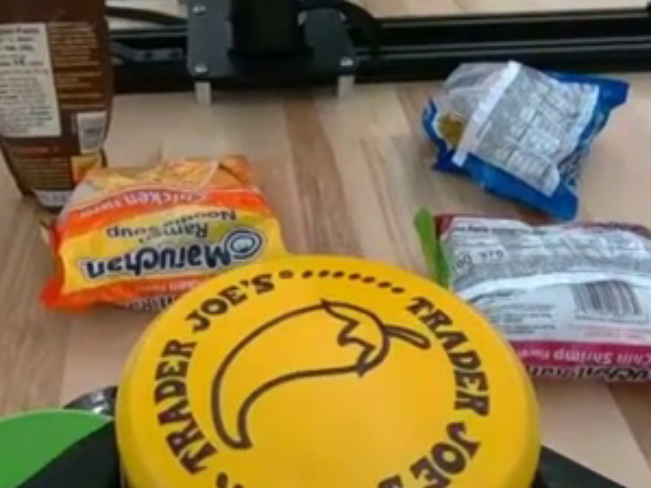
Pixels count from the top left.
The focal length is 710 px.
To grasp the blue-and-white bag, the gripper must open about 10 cm.
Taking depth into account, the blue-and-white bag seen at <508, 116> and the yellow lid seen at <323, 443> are 40 cm apart.
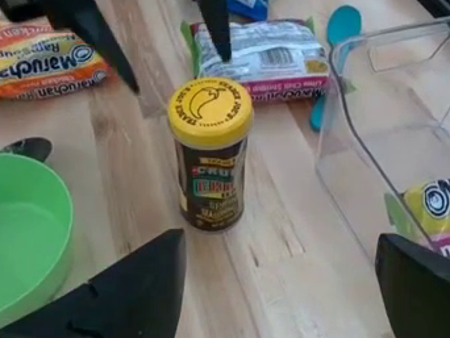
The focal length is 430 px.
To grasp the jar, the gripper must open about 4 cm.
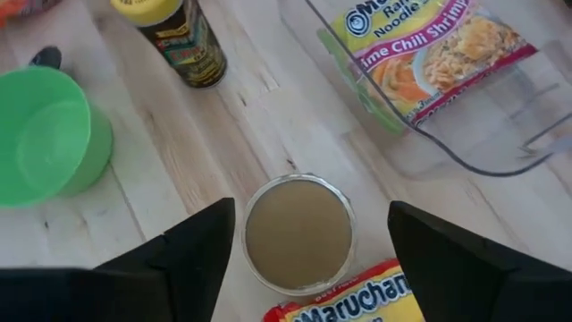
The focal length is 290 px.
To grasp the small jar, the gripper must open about 6 cm.
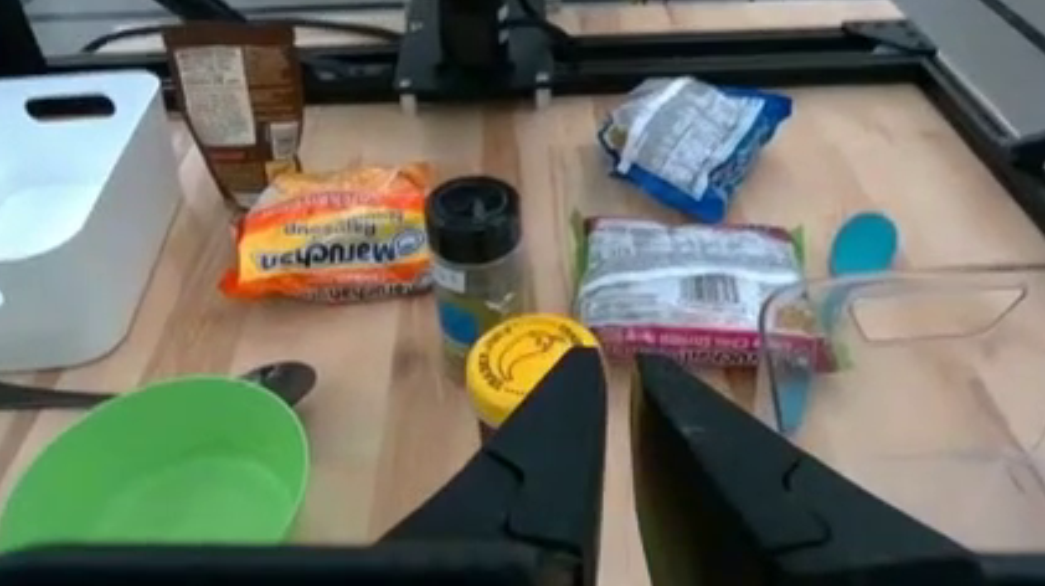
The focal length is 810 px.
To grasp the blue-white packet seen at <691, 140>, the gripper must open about 10 cm.
